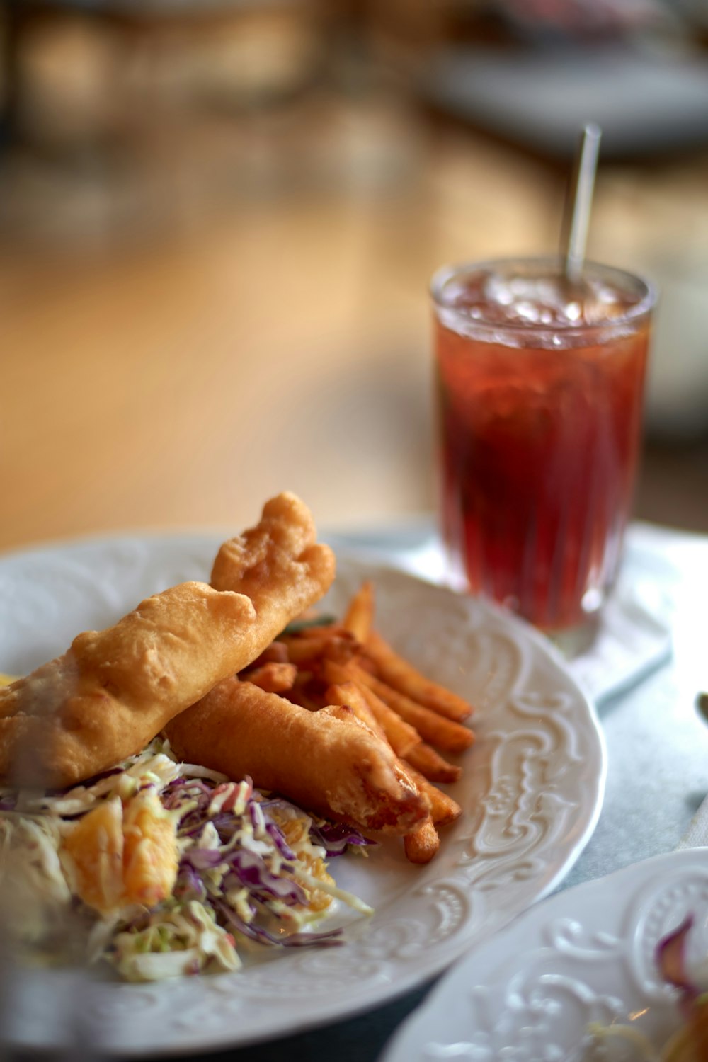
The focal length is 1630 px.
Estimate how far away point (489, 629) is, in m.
0.582
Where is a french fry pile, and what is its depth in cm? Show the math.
Position in the image: (374, 703)
Edge pixels: (297, 624), (459, 813)
Size in pixels = sqrt((459 - 297)^2 + (813 - 624)^2) = 249 px
Actual size ≈ 8.4 cm
Distance from the camera = focal length * actual size / size in pixels = 1630 * 8.4 / 249 = 55.0 cm
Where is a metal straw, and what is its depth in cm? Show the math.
Position in the image: (580, 203)
Edge pixels: (570, 282), (591, 122)
Size in pixels = sqrt((591 - 570)^2 + (282 - 122)^2) = 161 px
Actual size ≈ 6.2 cm
Distance from the camera = focal length * actual size / size in pixels = 1630 * 6.2 / 161 = 62.8 cm
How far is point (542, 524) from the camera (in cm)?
62.6
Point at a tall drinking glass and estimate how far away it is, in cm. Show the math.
Position in the image: (537, 430)
Edge pixels: (537, 624), (540, 258)
Size in pixels = sqrt((540 - 537)^2 + (624 - 258)^2) = 366 px
Actual size ≈ 14.0 cm
Distance from the camera = focal length * actual size / size in pixels = 1630 * 14.0 / 366 = 62.3 cm
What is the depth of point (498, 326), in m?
0.595
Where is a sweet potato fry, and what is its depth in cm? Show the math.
Position in the image: (420, 717)
Edge pixels: (357, 675), (467, 748)
Size in pixels = sqrt((467 - 357)^2 + (748 - 675)^2) = 132 px
Actual size ≈ 4.4 cm
Distance from the camera = focal length * actual size / size in pixels = 1630 * 4.4 / 132 = 54.3 cm
